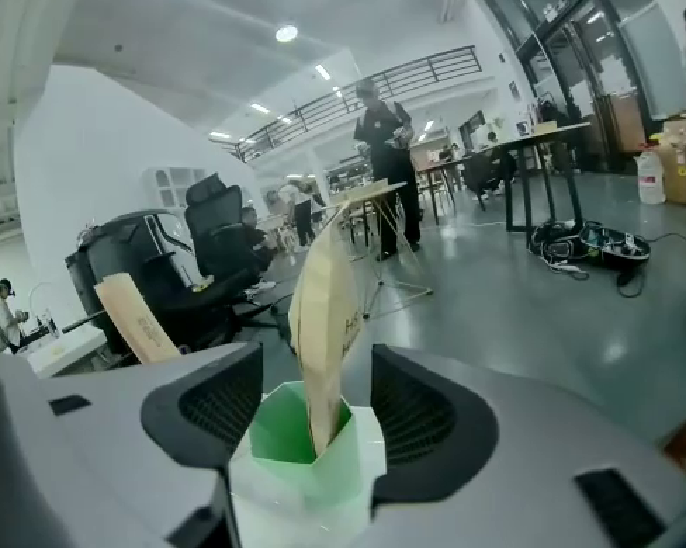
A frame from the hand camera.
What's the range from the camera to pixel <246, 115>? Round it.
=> 214 in
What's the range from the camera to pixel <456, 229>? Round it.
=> 88 in
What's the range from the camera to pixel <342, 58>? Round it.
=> 172 in
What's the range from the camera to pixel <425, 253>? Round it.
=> 75 in
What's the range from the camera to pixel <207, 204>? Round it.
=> 51 in
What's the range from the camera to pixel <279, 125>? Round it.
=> 216 in
